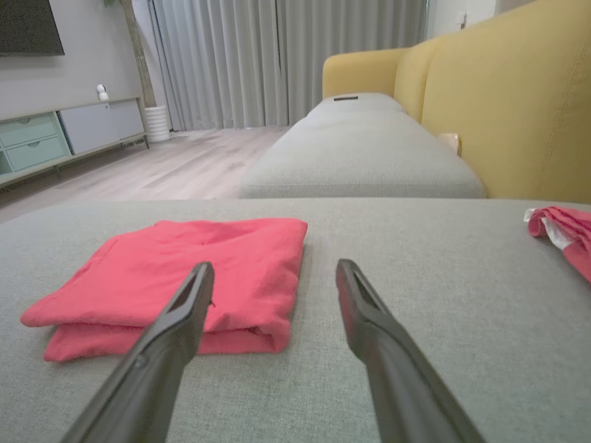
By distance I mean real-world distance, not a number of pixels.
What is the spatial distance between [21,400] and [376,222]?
14.68 inches

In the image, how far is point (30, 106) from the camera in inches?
82.94

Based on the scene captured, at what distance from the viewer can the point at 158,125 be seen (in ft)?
10.720

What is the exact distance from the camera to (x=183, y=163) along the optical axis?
2.363 meters

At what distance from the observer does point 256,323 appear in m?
0.191

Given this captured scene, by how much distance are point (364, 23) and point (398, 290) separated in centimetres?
374.9

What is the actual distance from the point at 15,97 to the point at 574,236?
2.945 metres

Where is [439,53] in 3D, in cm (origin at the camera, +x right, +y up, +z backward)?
(57.2, 67.0, -129.7)

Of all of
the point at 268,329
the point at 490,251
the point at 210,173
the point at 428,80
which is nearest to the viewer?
the point at 268,329

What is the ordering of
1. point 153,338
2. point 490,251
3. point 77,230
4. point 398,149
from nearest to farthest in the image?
point 153,338 → point 490,251 → point 77,230 → point 398,149

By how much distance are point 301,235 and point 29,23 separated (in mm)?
2948

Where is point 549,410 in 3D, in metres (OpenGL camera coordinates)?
(0.146, -0.108, -0.170)

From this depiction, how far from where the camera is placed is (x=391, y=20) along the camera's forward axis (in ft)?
10.717

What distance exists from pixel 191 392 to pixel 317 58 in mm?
3838

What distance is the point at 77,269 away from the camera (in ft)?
1.021

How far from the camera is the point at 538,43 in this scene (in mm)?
560

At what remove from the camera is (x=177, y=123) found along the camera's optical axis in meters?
4.045

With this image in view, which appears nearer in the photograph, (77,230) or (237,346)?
(237,346)

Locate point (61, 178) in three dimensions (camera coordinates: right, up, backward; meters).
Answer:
(-1.803, 0.341, -2.196)

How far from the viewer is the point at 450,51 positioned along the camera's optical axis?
1.133 metres

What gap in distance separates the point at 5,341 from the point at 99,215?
27.2 cm

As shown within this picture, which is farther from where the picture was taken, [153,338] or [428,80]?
[428,80]

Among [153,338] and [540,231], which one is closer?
[153,338]
